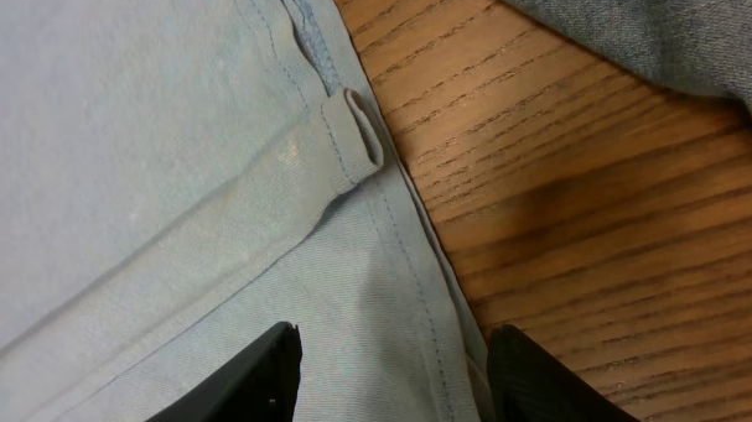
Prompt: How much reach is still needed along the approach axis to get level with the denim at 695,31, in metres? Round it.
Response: 0.03 m from the fingertips.

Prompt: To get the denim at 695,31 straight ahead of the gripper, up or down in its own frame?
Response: Shift up.

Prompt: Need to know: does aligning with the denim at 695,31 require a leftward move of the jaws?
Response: no

